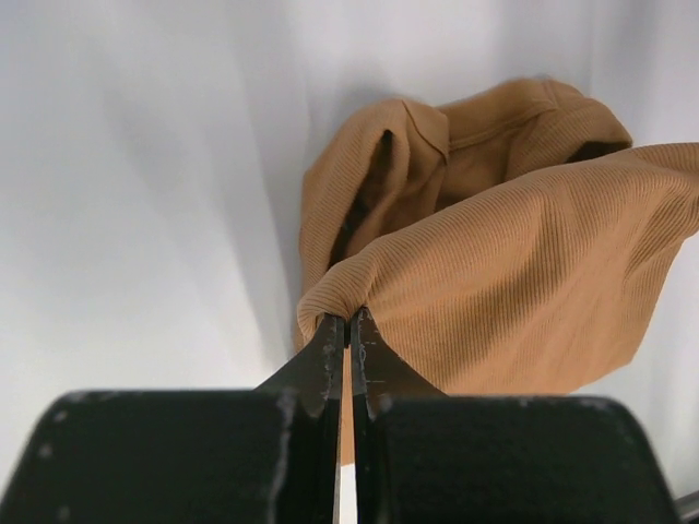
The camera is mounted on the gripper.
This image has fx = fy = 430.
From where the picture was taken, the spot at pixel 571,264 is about 0.169 m away.
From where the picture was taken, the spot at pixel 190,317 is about 0.216 m away.
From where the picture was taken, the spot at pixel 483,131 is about 0.219 m away.
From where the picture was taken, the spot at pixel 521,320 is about 0.179 m away.
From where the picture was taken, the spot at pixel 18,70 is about 0.165 m away.
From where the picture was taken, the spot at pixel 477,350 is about 0.185 m away.
